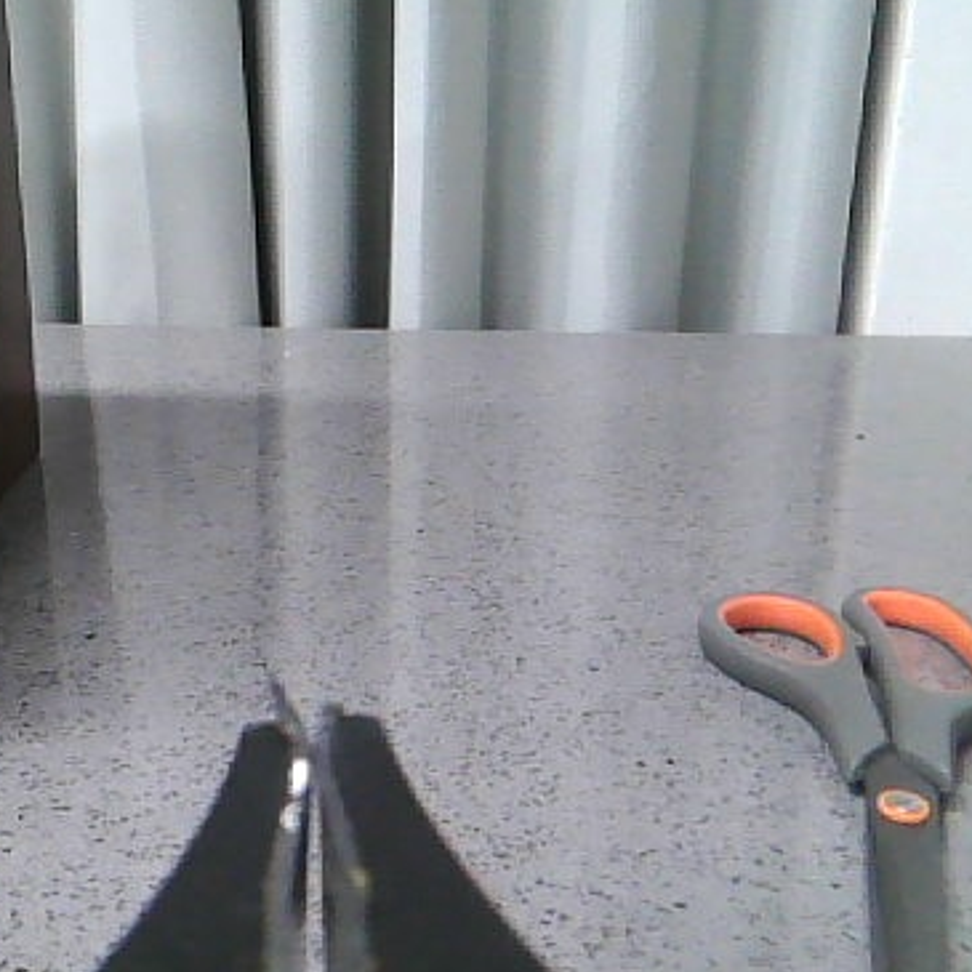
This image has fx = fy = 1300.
[INFO] the scissors at [874, 765] distance (gripper tips): 235 millimeters
